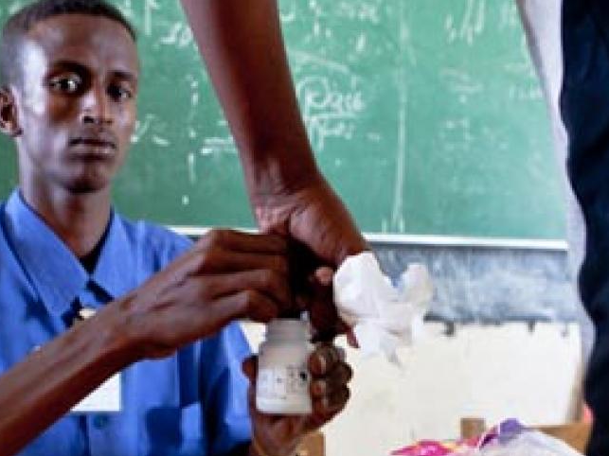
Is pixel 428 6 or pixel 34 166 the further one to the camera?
pixel 428 6

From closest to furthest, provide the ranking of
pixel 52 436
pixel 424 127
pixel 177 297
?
pixel 177 297, pixel 52 436, pixel 424 127

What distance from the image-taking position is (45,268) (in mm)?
1681

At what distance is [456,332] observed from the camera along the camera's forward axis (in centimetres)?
327

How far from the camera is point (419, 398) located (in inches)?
126

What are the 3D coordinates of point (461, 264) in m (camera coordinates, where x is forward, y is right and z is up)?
(3.26, 0.44, -0.10)

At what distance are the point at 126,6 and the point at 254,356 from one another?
5.02 feet

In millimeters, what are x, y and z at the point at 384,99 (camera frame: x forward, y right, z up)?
(3164, 217, 352)

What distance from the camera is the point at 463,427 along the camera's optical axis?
2523 millimetres

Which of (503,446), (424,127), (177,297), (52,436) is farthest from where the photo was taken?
(424,127)

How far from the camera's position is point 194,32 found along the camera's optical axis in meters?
0.75

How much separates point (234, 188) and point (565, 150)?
7.56ft

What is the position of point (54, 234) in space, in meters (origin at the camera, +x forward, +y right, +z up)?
(1.73, -0.38, -0.01)

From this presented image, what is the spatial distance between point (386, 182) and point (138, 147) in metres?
0.75

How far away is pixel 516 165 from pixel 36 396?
7.55 feet

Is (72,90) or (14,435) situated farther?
(72,90)

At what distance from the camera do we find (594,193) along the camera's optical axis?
0.48 m

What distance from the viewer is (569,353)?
3.51 meters

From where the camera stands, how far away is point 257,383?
1228mm

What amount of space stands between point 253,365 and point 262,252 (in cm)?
36

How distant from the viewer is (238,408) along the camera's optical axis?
1.77 metres

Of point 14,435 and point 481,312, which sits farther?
point 481,312

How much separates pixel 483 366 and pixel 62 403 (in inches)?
83.5
